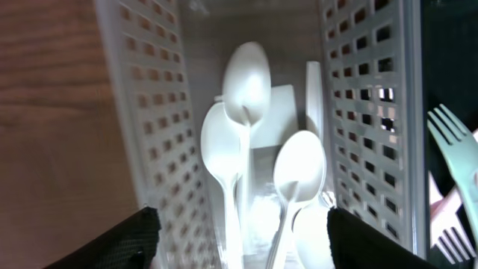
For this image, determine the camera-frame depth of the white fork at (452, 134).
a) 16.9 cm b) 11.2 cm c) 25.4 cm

a

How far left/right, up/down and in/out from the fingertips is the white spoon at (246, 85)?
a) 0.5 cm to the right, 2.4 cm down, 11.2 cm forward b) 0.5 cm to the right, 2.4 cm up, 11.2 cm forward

b

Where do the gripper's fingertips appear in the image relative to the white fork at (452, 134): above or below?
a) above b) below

b

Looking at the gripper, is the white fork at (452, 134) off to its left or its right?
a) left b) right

b

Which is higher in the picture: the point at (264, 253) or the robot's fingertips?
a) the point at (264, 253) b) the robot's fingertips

b

